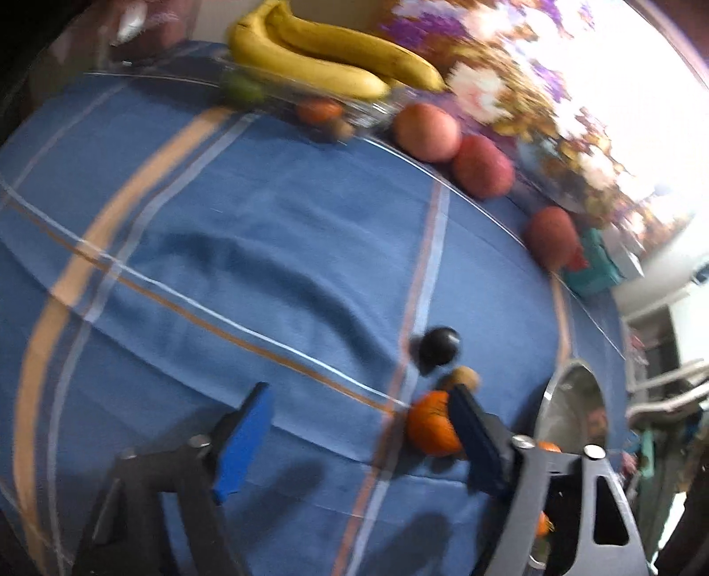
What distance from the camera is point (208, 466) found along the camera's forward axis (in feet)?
0.20

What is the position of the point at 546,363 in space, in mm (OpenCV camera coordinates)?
(195, 54, 232)

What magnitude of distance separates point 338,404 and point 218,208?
145 mm

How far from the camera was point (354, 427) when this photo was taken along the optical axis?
146 millimetres

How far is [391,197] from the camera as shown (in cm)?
21.7

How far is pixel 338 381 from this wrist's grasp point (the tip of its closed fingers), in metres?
0.02

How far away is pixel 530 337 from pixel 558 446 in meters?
0.14

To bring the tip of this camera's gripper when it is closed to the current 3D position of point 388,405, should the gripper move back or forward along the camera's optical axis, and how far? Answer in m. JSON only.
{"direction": "forward", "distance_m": 0.027}

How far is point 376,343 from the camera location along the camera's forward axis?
0.544 ft

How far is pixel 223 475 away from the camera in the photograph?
0.203 ft

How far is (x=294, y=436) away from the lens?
5.17 inches

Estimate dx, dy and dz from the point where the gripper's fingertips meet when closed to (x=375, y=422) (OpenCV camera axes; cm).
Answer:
(1.0, 3.0, 2.1)

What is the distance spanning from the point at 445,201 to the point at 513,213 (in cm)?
14.7

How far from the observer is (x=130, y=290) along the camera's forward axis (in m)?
0.12

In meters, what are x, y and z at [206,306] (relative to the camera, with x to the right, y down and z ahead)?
(-0.084, -0.002, 0.134)

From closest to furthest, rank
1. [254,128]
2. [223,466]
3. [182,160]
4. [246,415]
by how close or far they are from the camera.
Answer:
[223,466], [246,415], [182,160], [254,128]

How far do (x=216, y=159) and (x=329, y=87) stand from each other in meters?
0.11

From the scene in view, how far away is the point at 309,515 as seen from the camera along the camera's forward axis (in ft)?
0.39

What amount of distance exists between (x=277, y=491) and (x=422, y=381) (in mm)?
112

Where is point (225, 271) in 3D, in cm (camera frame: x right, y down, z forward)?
(-7.7, -2.3, 14.3)

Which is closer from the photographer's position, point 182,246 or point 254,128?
point 182,246

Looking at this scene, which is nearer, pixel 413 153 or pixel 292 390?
pixel 292 390

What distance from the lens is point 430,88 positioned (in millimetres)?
185

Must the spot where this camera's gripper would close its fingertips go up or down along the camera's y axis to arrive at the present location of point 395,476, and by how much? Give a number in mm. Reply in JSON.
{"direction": "down", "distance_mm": 66}

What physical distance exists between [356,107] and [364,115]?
13 mm

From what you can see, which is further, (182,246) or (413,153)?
(413,153)

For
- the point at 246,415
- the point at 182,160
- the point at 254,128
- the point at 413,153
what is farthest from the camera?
the point at 413,153
